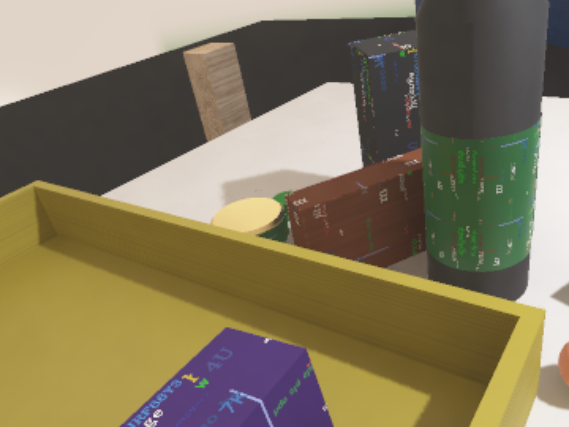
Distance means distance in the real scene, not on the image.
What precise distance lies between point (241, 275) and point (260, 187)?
0.838ft

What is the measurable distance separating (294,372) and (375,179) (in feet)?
0.771

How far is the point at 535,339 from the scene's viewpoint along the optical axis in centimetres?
28.7

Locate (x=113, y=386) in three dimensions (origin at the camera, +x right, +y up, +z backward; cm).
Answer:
(-13.8, -14.0, -42.2)

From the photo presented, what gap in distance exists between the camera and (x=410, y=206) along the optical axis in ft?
1.553

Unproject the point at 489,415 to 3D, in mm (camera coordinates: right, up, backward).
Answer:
(104, -102, -247)

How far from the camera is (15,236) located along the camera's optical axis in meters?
0.641

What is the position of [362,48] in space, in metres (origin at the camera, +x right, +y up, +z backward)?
(0.076, 0.159, -0.487)

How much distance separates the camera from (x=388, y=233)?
476 millimetres

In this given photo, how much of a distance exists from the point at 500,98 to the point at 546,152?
14.62 inches

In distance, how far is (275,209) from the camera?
566 mm

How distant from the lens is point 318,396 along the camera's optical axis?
282 millimetres

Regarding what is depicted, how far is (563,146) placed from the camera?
64.8cm

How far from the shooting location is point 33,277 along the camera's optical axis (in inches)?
23.58

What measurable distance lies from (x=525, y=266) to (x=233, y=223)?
0.297 m

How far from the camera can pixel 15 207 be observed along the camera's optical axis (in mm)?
635
